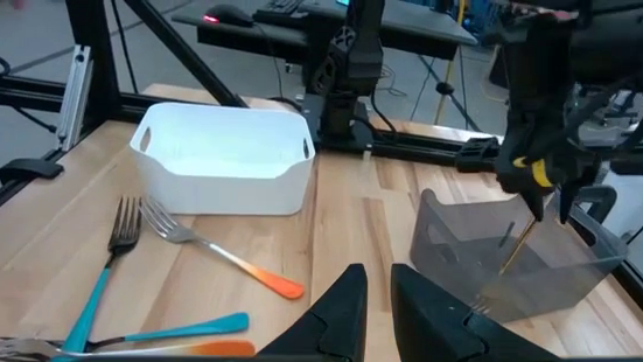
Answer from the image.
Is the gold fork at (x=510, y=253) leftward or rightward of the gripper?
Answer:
right
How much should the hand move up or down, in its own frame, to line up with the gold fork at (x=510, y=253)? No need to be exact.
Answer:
down 0.13m
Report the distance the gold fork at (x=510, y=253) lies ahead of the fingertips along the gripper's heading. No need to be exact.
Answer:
about 0.27m
